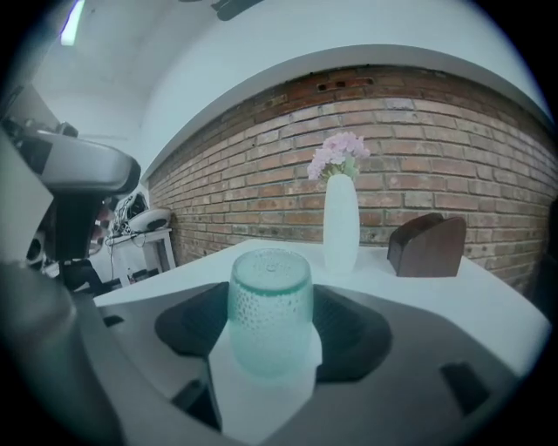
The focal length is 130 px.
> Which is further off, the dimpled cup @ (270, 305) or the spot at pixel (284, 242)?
It's the spot at pixel (284, 242).
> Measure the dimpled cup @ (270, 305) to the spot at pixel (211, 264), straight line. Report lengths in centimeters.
Roughly 33.3 cm.
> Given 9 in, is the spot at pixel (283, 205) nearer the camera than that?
no
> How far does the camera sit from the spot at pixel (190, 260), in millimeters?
It's 972 mm away.
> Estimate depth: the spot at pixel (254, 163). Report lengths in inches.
Somewhere near 21.9 in.
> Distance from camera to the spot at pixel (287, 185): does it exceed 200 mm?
yes
